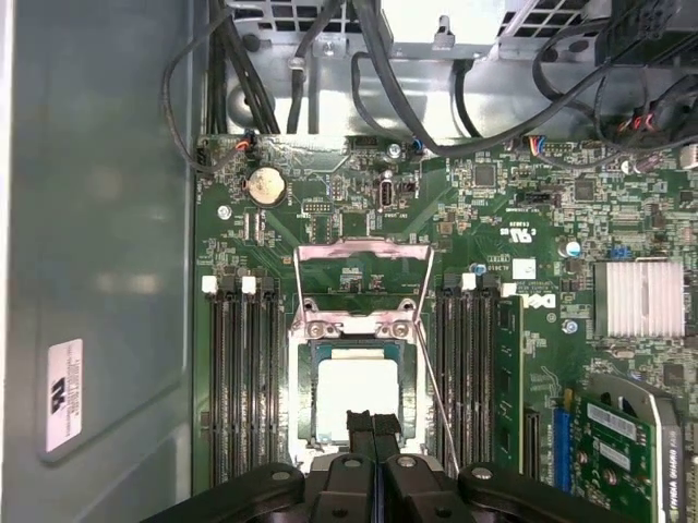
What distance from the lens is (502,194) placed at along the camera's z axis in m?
0.247

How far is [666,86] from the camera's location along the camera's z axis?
239 mm

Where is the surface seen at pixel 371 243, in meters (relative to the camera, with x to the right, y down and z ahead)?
(0.012, -0.013, 0.240)

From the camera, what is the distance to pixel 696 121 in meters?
0.248

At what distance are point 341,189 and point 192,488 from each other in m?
0.188

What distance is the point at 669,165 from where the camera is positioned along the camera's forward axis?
24.9cm

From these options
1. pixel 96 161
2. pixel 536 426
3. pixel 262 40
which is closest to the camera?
pixel 96 161

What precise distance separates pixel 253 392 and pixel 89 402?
0.105 metres

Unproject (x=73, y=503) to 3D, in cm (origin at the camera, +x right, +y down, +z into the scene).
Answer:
(-8.7, 7.5, 13.4)

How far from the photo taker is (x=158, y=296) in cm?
20.0

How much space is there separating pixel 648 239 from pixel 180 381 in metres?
0.275

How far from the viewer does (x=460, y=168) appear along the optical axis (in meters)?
0.247

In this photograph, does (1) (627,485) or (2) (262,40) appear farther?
(2) (262,40)

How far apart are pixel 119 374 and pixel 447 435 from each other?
0.563 ft

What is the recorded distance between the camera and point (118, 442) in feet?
0.534

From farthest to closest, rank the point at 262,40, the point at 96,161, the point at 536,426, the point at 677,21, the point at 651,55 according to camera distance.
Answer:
the point at 262,40, the point at 536,426, the point at 651,55, the point at 677,21, the point at 96,161

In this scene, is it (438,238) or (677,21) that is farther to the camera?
(438,238)

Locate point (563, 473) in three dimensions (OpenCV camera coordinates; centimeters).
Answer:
(11.9, 11.4, 23.6)

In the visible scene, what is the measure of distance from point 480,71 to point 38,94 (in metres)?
0.234

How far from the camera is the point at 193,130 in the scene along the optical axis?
0.240 meters

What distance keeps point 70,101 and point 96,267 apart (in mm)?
53

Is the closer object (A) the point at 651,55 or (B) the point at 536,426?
(A) the point at 651,55

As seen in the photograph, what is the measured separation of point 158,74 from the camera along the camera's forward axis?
7.67 inches
